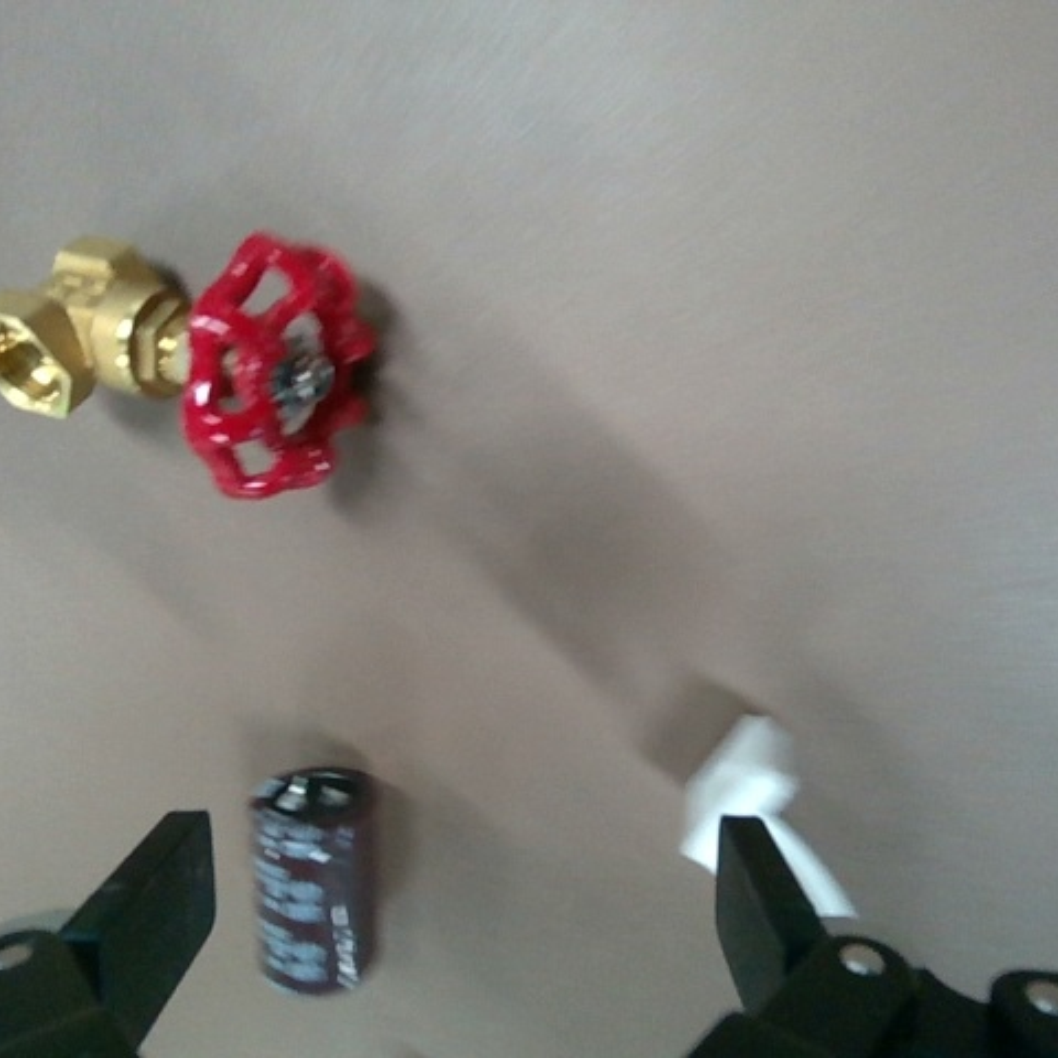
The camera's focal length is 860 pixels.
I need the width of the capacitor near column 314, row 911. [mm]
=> 28 millimetres.
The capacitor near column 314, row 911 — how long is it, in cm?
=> 5.2 centimetres.
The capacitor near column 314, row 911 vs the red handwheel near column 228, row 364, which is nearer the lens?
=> The red handwheel.
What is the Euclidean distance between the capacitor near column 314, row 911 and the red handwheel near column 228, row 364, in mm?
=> 126 millimetres.
